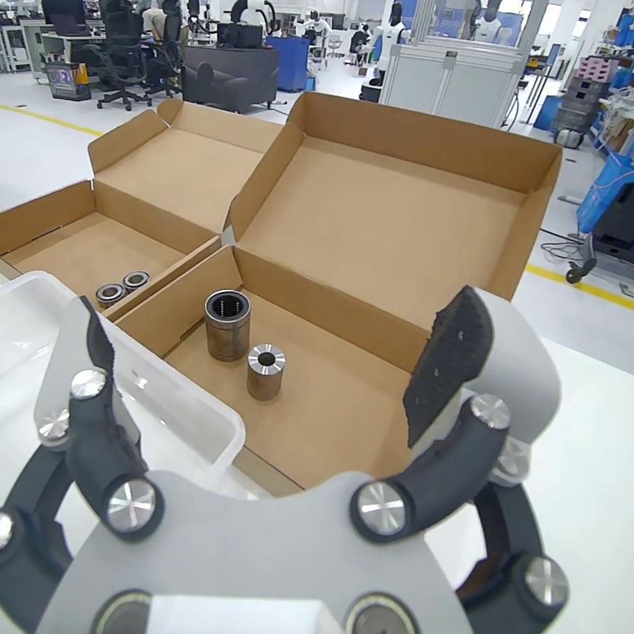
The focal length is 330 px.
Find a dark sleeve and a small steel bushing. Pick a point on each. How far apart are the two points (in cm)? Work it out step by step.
Dark sleeve: pixel (229, 327), depth ≈ 35.6 cm
Small steel bushing: pixel (266, 371), depth ≈ 32.8 cm
Offset in the image plane ≈ 5.6 cm
Depth offset = 35.6 - 32.8 = 2.8 cm
Distance = √(offset in the image plane² + depth offset²) = √(5.6² + 2.8²) = 6.3 cm
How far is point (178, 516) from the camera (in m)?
0.057
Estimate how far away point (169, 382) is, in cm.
28.0
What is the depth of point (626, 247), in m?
1.652
